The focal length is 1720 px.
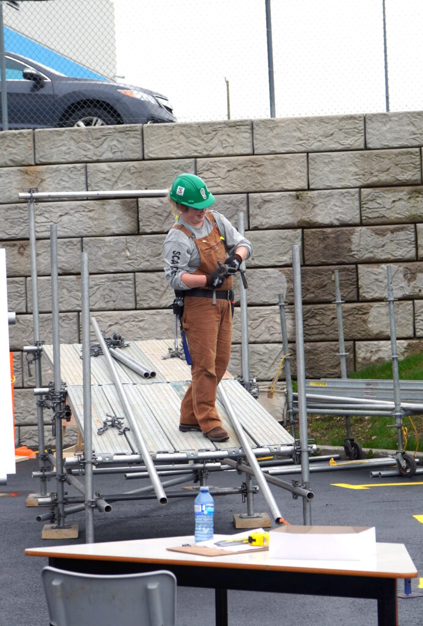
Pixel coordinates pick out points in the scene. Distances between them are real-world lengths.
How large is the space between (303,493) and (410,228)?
455 inches

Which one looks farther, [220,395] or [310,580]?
[220,395]

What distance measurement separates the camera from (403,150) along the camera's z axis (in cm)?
2248

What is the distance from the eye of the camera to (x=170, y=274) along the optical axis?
39.1ft

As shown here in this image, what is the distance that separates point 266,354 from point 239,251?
33.4 feet

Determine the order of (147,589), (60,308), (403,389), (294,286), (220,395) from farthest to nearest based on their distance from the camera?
(60,308)
(403,389)
(220,395)
(294,286)
(147,589)

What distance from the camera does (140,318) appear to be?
22375 millimetres

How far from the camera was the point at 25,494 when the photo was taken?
1770 centimetres

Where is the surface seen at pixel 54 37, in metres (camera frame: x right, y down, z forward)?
(-2.22, -3.91, 24.44)

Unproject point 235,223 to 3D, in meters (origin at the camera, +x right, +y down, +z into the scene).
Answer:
(0.32, -1.17, 22.52)

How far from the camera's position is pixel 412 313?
2239 centimetres

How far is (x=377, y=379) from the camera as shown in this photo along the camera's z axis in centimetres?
2120

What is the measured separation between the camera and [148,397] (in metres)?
14.5

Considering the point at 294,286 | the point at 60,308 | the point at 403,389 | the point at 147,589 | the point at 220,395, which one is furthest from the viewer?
the point at 60,308

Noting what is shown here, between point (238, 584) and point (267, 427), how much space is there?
683 centimetres

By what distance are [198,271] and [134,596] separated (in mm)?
6891

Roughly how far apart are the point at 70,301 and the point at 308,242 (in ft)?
10.5

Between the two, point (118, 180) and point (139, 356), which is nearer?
point (139, 356)

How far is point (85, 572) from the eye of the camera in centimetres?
674

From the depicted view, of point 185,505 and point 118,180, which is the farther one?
point 118,180

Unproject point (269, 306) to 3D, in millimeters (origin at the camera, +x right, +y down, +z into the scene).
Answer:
(750, -83, 22375)

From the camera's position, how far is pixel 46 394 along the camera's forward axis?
13.8 metres

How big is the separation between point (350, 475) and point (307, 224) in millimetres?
5237
